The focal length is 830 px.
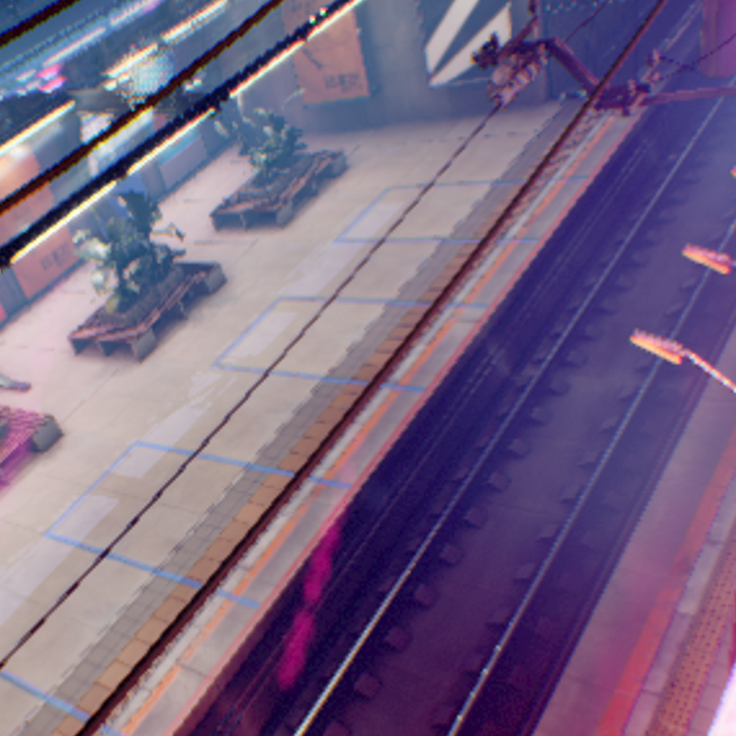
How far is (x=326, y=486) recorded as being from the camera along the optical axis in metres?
15.3

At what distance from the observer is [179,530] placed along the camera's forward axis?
49.2 feet

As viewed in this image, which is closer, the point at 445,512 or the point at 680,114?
the point at 445,512

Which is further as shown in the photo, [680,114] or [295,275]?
[680,114]

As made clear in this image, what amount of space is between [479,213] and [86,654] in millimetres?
15376

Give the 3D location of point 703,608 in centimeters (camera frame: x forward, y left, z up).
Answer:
(1158, -428, -322)

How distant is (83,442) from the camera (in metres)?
18.4

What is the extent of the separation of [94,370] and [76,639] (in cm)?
965

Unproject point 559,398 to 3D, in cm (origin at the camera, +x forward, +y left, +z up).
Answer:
(1807, -370, -76)

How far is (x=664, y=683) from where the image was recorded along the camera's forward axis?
422 inches

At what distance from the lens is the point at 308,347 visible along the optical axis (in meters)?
19.6

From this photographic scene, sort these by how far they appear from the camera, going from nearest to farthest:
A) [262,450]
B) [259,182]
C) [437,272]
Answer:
[262,450] → [437,272] → [259,182]

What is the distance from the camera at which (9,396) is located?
21239mm

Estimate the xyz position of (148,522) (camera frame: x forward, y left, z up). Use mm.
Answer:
(15390, 4247, -2987)

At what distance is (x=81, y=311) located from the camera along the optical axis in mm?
24709

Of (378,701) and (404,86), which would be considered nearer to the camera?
(378,701)

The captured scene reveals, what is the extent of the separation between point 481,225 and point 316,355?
6000 mm

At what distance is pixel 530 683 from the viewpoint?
488 inches

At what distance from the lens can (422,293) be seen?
20500 mm

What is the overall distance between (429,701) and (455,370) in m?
7.43

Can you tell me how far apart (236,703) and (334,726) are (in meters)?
1.56

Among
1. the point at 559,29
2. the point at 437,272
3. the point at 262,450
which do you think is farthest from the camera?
the point at 559,29

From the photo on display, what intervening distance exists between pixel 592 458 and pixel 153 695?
8.99m
